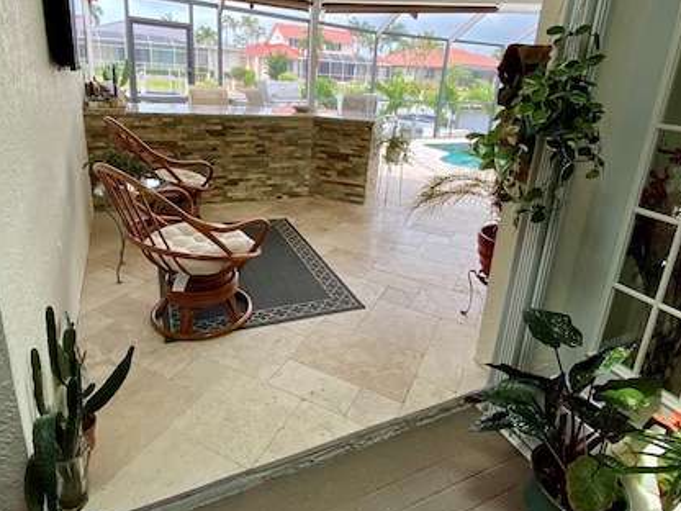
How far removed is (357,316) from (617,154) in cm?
153

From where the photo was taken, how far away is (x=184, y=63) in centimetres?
612

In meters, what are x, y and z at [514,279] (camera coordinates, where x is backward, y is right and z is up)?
(-1.85, 0.73, -0.08)

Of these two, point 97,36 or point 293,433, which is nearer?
point 293,433

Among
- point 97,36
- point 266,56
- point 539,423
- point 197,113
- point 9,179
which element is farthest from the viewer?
point 266,56

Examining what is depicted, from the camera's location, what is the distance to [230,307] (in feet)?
8.00

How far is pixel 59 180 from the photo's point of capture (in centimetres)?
200

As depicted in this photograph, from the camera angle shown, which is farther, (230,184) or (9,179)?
(230,184)

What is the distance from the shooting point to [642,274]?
1717mm

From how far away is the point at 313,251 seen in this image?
3.37 m

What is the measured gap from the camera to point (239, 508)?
61.1 inches

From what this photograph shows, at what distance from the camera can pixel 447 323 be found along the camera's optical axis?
2.59 metres

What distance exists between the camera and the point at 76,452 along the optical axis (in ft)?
4.46

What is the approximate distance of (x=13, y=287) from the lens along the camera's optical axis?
110cm

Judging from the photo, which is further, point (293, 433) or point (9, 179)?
point (293, 433)

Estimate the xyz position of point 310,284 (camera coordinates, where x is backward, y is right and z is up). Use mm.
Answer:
(-2876, -213, -170)

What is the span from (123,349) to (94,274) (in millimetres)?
911

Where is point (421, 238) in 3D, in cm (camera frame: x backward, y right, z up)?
(-382, 71, 18)

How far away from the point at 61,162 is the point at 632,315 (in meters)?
2.75

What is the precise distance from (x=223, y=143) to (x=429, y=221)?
220 cm

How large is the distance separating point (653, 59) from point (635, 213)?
0.57 m

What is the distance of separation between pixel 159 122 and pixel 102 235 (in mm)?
1164

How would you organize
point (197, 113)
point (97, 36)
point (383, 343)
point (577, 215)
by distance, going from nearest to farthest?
point (577, 215), point (383, 343), point (197, 113), point (97, 36)
